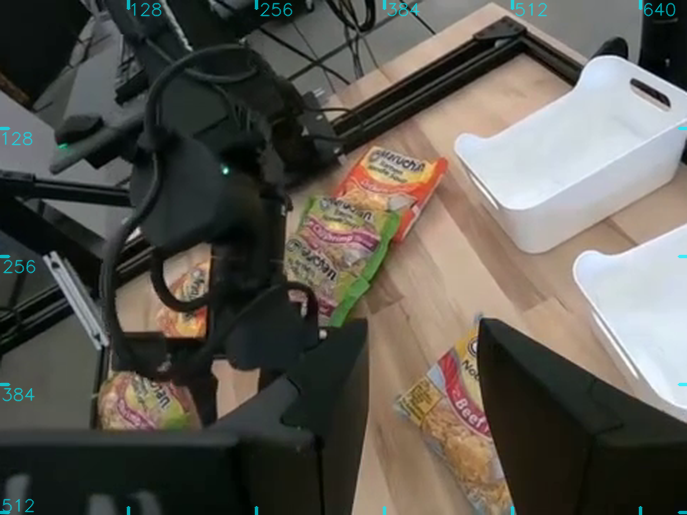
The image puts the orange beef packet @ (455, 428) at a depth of 0.36 metres.
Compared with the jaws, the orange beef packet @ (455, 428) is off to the right.
